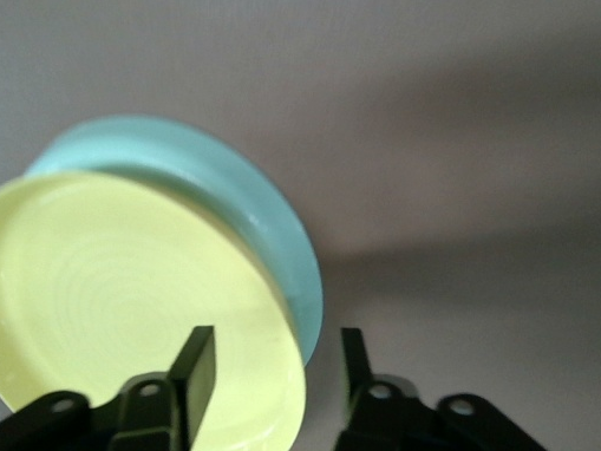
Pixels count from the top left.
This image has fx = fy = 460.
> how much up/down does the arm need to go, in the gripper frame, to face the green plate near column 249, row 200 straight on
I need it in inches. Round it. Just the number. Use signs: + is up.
+2
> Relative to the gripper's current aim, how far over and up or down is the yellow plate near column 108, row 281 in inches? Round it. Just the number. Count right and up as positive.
[-4, +0]
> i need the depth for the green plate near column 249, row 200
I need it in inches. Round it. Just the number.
8
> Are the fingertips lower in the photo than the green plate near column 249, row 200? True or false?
True
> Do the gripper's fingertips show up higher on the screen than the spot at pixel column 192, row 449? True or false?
True
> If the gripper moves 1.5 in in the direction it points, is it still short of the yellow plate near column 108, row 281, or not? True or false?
True
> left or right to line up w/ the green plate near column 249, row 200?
left
